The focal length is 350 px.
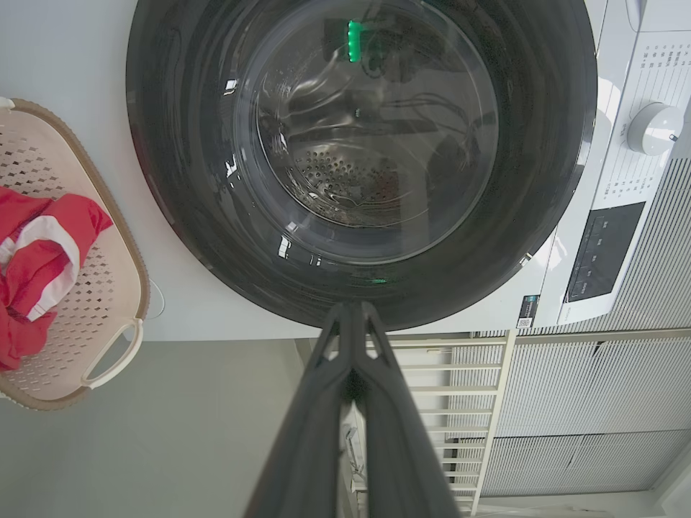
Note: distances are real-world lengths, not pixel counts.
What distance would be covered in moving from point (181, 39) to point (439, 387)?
188.7cm

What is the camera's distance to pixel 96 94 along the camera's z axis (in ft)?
1.415

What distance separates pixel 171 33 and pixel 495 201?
383mm

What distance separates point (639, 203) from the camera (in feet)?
1.363

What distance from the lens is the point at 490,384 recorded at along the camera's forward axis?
181.1cm

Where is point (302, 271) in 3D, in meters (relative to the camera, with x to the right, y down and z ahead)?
(-0.059, 0.019, 0.503)

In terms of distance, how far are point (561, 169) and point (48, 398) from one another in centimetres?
60.5

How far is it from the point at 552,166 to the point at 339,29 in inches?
10.30

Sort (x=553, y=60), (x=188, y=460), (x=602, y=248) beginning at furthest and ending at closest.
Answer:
1. (x=188, y=460)
2. (x=602, y=248)
3. (x=553, y=60)

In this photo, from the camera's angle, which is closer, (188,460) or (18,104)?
(18,104)

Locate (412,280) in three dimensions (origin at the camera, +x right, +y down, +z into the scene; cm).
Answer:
(9.8, 3.1, 49.3)

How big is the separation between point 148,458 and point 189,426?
156mm

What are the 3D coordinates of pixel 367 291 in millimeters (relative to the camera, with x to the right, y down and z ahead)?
(34, 47, 509)

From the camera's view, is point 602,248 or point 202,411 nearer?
point 602,248

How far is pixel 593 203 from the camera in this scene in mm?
414

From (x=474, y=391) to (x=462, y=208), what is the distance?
1.622 metres

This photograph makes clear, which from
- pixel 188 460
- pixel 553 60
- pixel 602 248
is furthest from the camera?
pixel 188 460

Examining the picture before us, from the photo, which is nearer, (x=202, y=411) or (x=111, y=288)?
(x=111, y=288)

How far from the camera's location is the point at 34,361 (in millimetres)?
418

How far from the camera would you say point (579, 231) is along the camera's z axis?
1.421 ft

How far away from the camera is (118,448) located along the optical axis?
0.652 metres

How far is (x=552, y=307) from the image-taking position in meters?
0.495

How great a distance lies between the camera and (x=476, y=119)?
0.395 meters
